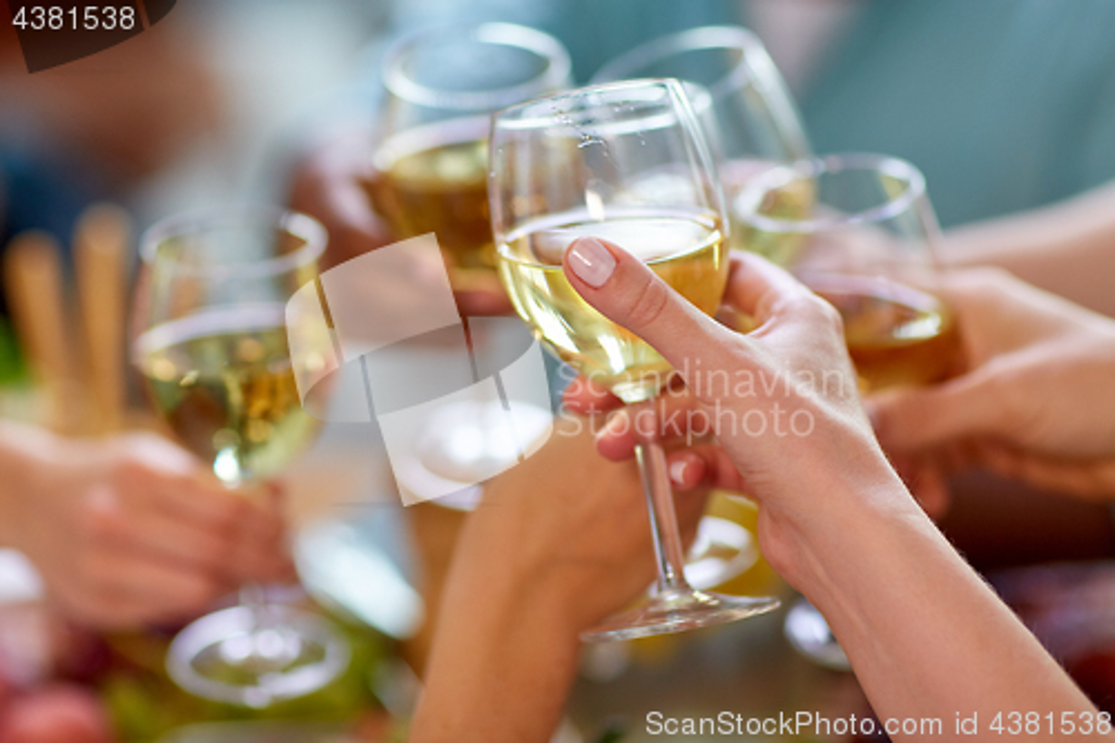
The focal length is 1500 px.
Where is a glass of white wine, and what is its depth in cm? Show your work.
Pixel: (636, 210)
Endpoints: (587, 90), (676, 630)
Apparent size = √((676 − 587)² + (630 − 90)²) = 547 px
True size ≈ 19.0 cm
Distance = focal length × true size ÷ apparent size = 1500 × 19.0 ÷ 547 = 52.1 cm
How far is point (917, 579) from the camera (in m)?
0.475
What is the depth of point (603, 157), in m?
0.515
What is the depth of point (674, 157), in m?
0.521
